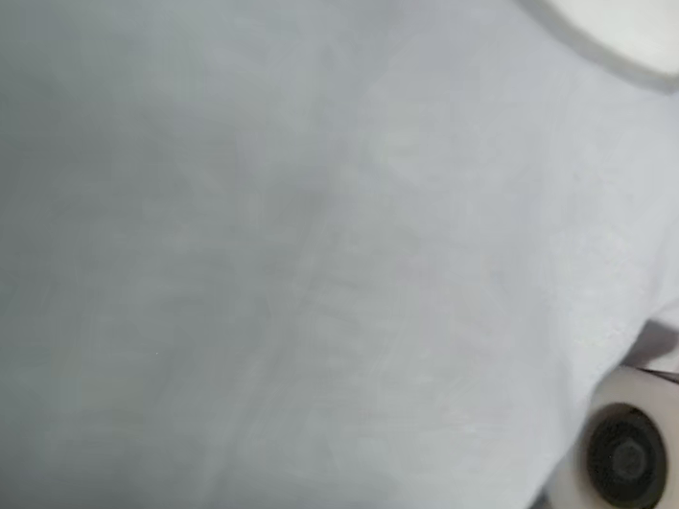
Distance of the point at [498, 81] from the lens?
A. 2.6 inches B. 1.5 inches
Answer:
A
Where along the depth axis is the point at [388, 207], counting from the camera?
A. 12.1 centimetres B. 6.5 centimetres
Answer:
B
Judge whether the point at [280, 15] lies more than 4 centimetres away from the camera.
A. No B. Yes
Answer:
B
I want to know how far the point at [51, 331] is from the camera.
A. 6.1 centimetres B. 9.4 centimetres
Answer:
A
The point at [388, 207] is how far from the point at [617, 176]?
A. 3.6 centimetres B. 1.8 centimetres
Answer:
A
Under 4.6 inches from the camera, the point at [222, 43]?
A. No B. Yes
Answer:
B
